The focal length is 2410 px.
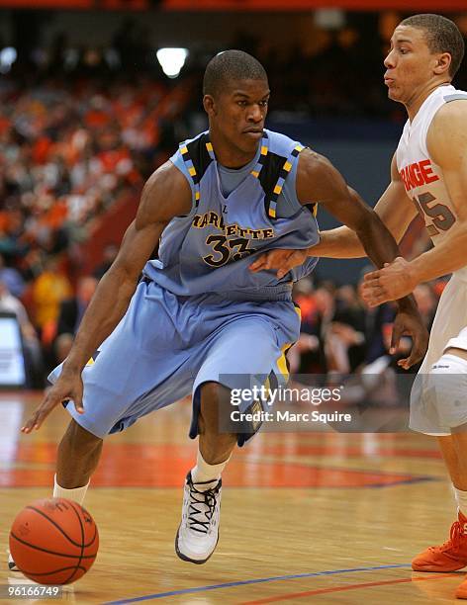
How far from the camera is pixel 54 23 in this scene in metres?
58.6

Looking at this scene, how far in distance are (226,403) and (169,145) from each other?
1352 inches

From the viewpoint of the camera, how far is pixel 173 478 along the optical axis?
18.5m

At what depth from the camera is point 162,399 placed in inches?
460

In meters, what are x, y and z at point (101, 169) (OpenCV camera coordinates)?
(-2.49, -2.51, 45.37)

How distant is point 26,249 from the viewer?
41.9 m

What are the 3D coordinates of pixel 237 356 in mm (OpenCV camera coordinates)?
(20, 240, 10727)

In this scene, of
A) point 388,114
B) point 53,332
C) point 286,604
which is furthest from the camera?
point 388,114

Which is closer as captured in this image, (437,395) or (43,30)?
(437,395)

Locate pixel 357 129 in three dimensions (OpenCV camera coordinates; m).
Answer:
(2.24, -3.13, 43.37)

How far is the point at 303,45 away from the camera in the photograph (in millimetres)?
56625

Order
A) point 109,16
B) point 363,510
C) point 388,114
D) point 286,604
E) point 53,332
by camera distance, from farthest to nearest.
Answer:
point 109,16 > point 388,114 > point 53,332 > point 363,510 > point 286,604

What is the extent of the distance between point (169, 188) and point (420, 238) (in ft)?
77.7

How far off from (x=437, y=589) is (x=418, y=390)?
3.48 ft

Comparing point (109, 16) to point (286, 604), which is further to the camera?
point (109, 16)

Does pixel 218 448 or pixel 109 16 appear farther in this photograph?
pixel 109 16

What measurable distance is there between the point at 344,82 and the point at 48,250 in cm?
1067

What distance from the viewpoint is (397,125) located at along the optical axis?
144 feet

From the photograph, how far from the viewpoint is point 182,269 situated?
11.7m

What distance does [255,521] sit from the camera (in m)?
14.4

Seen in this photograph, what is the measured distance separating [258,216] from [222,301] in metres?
0.66

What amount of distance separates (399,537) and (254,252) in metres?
2.61

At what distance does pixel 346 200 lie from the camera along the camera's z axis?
36.7ft
